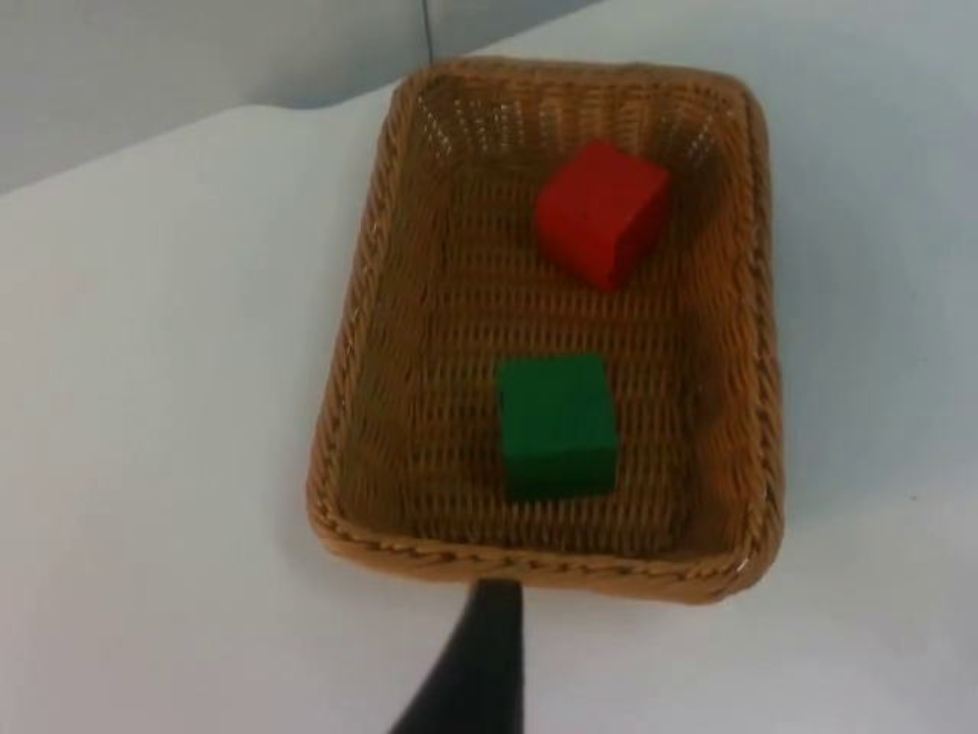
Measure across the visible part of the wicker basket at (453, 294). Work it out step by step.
Real size ≈ 19.4 cm
Opposite edges: (346, 305), (776, 343)
Size in the image = √((776 − 346)² + (343 − 305)²) = 432 px
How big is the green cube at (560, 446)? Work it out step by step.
Real size ≈ 6.5 cm
Opposite edges: (553, 357), (565, 497)
Size in the image = √((565 − 553)² + (497 − 357)²) = 141 px
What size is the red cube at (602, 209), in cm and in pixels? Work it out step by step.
Real size ≈ 6.4 cm
Opposite edges: (566, 267), (635, 158)
Size in the image = √((635 − 566)² + (267 − 158)²) = 129 px
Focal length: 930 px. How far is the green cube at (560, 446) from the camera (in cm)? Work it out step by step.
Depth = focal length × real size / size in the image = 930 × 6.5 / 141 = 42.9 cm
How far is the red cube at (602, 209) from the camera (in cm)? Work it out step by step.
Depth = focal length × real size / size in the image = 930 × 6.4 / 129 = 46.1 cm
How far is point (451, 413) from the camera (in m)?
0.47
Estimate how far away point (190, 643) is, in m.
0.42
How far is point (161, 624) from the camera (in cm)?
42.8
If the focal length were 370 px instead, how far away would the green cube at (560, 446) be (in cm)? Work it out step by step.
Depth = focal length × real size / size in the image = 370 × 6.5 / 141 = 17.1 cm
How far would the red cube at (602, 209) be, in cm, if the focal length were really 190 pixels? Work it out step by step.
Depth = focal length × real size / size in the image = 190 × 6.4 / 129 = 9.4 cm
